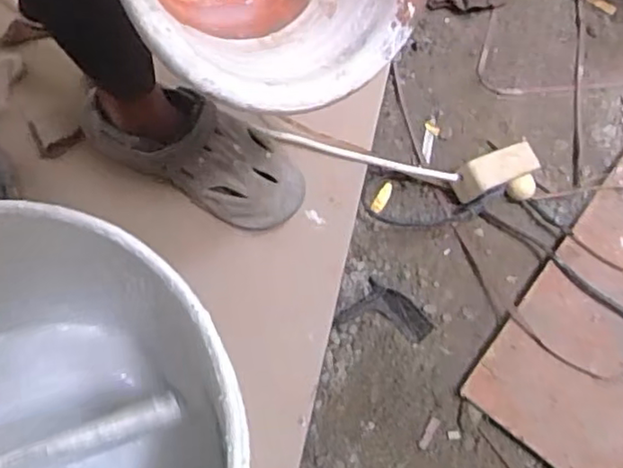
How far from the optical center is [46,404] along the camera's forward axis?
55.5 centimetres

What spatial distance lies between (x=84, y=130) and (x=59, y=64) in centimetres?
10.0

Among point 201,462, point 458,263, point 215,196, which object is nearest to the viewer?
point 201,462

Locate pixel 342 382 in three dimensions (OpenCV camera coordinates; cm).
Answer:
(3.1, 15.9, 74.9)

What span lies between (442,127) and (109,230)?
0.616 meters

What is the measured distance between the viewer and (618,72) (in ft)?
3.240

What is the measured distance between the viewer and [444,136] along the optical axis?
90.8 centimetres

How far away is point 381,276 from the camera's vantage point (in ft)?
2.658

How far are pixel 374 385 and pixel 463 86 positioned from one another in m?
0.457

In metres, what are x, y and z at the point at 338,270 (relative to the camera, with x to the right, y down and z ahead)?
(0.028, 0.037, 0.763)

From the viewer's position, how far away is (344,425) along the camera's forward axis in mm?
732

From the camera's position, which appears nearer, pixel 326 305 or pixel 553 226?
pixel 326 305

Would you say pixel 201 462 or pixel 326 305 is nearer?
pixel 201 462

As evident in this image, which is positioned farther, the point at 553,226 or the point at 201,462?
the point at 553,226

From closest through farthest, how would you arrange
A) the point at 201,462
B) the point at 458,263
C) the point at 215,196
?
the point at 201,462
the point at 215,196
the point at 458,263

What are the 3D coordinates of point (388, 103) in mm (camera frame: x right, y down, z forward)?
(104, -187, 907)

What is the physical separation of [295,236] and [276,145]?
4.40 inches

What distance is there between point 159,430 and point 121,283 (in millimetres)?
135

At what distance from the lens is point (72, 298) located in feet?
1.900

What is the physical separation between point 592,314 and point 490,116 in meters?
0.301

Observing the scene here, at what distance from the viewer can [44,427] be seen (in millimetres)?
549

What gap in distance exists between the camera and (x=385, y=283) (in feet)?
2.644

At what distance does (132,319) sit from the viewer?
58.8 cm
